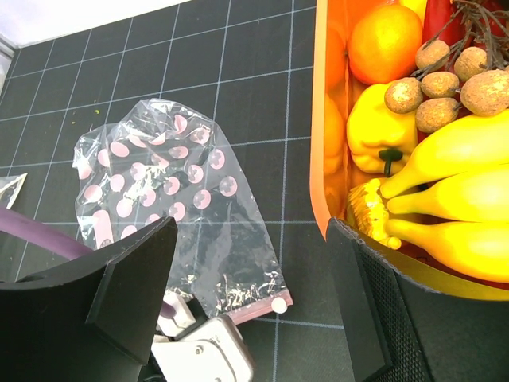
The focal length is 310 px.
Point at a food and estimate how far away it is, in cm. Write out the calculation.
Location: (403, 95)
Edge pixels: (397, 80), (409, 111)
Apparent size = sqrt((409 - 397)^2 + (111 - 80)^2) = 33 px
Actual size ≈ 2.5 cm
Depth = focal length * actual size / apparent size = 310 * 2.5 / 33 = 23.5 cm
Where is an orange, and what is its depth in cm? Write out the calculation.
Location: (386, 39)
Edge pixels: (347, 46), (420, 42)
Apparent size = sqrt((420 - 347)^2 + (46 - 42)^2) = 73 px
Actual size ≈ 6.6 cm
Depth = focal length * actual size / apparent size = 310 * 6.6 / 73 = 28.0 cm
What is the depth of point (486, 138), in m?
0.186
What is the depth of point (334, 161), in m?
0.242
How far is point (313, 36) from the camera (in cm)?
43.8
